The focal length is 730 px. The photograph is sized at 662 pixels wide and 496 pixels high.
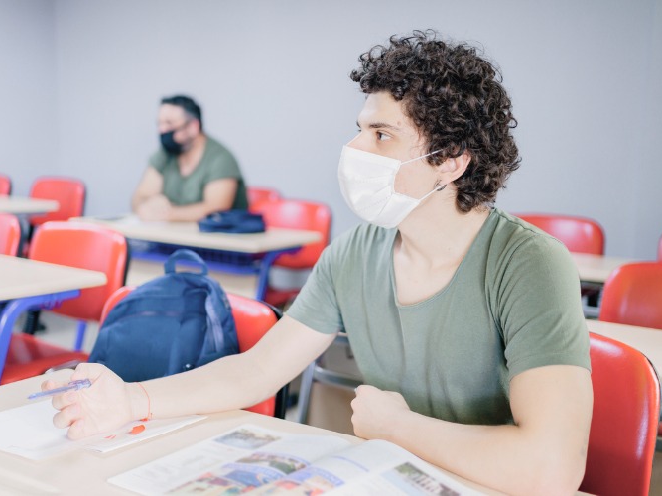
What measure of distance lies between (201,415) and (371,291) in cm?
37

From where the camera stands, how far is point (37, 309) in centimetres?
243

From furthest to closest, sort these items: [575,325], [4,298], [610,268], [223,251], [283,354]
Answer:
[223,251], [610,268], [4,298], [283,354], [575,325]

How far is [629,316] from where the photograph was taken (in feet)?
6.80

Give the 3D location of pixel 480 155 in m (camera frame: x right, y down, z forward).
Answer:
(0.26, -0.16, 1.28)

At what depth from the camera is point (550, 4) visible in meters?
4.37

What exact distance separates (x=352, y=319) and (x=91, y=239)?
57.4 inches

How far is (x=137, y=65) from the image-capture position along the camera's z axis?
6.18 m

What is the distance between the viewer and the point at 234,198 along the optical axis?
4.10m

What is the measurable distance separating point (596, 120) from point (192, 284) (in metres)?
3.35

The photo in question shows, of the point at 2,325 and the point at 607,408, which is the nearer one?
the point at 607,408

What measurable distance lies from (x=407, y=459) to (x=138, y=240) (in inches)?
111

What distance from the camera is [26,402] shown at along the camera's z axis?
4.11 ft

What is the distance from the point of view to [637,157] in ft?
13.7

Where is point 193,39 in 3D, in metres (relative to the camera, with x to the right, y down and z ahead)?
(-1.10, -1.67, 5.85)

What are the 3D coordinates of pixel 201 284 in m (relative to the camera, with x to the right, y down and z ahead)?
(-0.28, 0.08, 1.60)

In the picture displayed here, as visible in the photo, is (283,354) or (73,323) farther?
(73,323)

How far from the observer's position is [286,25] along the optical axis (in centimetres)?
541

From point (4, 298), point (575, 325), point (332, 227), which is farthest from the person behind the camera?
point (332, 227)

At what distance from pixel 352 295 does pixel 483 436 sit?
0.41m

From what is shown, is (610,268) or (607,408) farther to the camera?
(610,268)

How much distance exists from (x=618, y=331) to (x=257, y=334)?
954mm

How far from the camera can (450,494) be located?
3.06ft
